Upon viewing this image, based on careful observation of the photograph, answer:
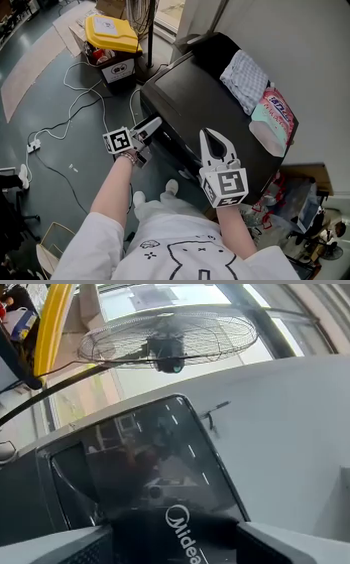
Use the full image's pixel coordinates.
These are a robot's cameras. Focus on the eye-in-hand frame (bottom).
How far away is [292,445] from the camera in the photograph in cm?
96.7

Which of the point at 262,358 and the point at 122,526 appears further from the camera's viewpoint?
the point at 262,358

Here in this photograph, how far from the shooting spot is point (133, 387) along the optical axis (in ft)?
4.231

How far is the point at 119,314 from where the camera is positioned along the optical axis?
1.511 m

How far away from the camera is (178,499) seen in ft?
0.336

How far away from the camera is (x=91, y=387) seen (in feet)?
4.203

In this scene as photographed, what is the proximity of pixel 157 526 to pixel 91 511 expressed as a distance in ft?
0.173

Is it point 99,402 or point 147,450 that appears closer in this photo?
point 147,450

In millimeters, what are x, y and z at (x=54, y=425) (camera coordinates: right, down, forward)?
(-987, -20, 1088)

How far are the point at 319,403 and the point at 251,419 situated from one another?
2.917ft

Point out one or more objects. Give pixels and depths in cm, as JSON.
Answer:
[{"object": "standing fan", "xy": [168, 345], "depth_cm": 69.2}]

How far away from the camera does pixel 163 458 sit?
0.113 m

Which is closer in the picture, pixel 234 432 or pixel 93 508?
pixel 93 508

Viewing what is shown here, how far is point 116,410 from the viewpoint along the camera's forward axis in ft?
2.765

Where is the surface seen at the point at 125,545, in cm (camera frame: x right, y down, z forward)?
(-3.8, 8.7, 8.7)

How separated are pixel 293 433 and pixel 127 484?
1.295 metres

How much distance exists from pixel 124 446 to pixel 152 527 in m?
0.065

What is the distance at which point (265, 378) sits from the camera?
1.073 m
